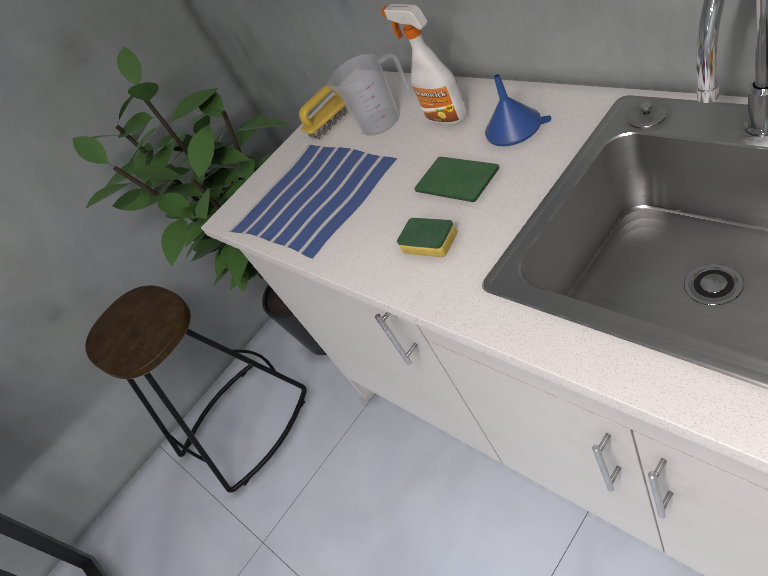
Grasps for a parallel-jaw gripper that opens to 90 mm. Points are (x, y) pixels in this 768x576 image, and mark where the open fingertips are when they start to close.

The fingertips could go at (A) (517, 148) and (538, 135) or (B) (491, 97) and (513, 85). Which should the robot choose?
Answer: B

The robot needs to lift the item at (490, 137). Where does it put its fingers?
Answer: [[490, 98], [514, 86]]

